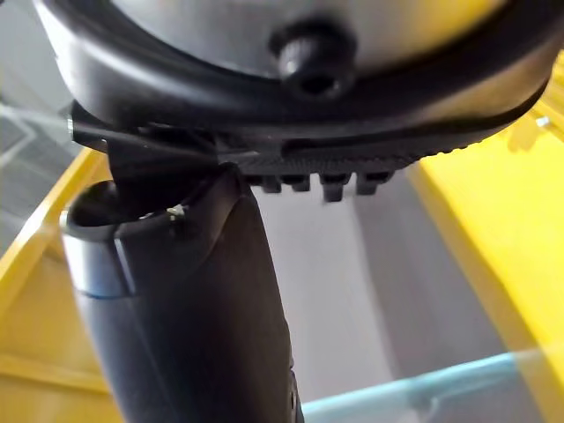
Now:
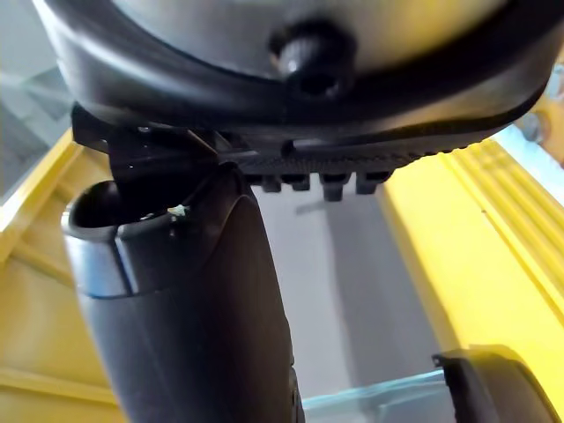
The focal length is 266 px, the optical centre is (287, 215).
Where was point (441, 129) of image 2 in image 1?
on the gripper
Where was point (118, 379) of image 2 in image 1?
on the gripper
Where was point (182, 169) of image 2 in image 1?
on the gripper
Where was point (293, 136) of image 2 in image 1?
on the gripper
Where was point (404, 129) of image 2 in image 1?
on the gripper
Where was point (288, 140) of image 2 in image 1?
on the gripper
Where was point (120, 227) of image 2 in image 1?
on the gripper
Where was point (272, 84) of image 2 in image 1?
on the gripper
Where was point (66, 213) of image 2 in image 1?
on the gripper
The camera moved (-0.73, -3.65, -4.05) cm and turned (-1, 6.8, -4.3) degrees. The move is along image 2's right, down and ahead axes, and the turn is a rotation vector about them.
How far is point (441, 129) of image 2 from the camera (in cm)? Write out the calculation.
Same point in image 1: it moves with the camera, so can't triangulate
Depth ≈ 6.1 cm
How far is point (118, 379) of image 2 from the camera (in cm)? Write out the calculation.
Same point in image 1: it moves with the camera, so can't triangulate
Depth ≈ 6.3 cm
